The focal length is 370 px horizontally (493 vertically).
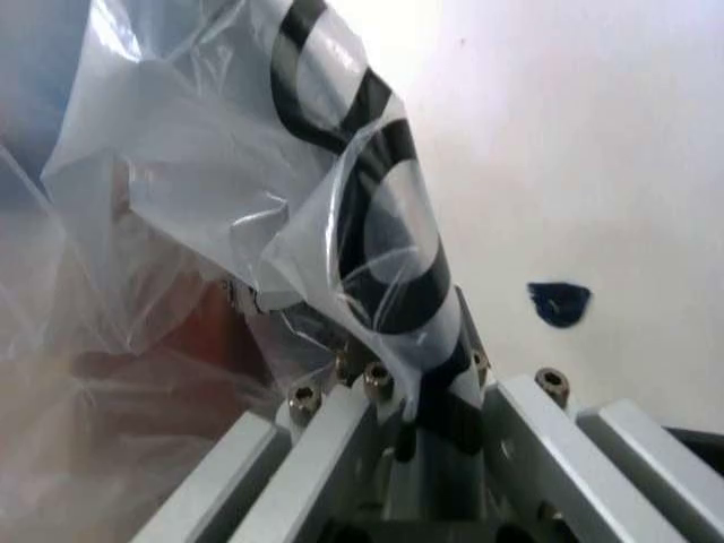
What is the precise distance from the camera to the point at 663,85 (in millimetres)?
314

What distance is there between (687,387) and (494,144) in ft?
0.92

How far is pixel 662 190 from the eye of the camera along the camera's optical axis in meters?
0.34

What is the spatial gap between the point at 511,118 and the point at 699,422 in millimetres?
317

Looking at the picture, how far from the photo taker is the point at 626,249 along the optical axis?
373mm

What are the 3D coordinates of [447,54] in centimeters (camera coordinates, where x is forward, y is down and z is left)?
(40.5, -18.1, -9.8)

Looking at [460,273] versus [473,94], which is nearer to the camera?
[473,94]

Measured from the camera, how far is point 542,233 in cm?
41.6

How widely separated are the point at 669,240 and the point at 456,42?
257mm

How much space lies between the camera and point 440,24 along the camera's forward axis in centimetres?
39.7

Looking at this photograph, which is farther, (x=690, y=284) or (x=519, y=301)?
(x=519, y=301)

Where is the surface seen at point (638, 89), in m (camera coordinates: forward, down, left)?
(0.324, -0.122, -0.249)

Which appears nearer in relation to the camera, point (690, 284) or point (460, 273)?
point (690, 284)

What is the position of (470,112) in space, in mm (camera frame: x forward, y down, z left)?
(413, -136, -125)

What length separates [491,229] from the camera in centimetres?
44.8

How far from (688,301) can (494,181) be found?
0.676 ft

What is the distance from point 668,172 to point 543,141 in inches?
4.24

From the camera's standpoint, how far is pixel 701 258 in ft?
1.12

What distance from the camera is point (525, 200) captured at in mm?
413

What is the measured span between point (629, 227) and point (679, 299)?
72mm

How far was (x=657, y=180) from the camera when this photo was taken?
339 millimetres
